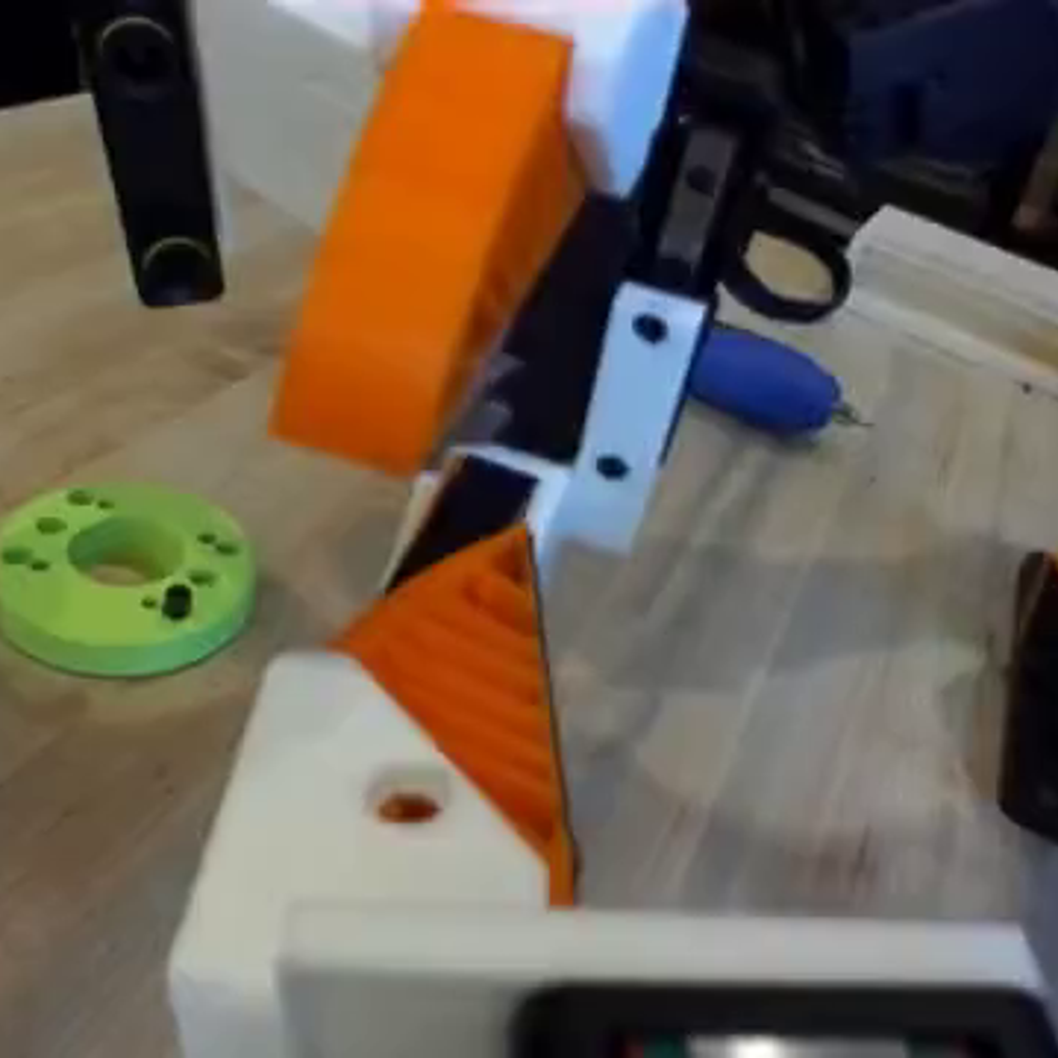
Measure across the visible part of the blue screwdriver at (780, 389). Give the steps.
Real size ≈ 4.5 cm
Edge pixels: (761, 428), (798, 354)
Size in the image = √((798 - 761)² + (428 - 354)²) = 83 px
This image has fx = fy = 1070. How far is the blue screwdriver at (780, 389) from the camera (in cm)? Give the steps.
Depth = focal length × real size / size in the image = 1070 × 4.5 / 83 = 58.0 cm
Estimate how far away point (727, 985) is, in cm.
8.5
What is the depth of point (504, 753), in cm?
12.1
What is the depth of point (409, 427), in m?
0.13
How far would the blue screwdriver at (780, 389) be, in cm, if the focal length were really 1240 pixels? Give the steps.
Depth = focal length × real size / size in the image = 1240 × 4.5 / 83 = 67.2 cm
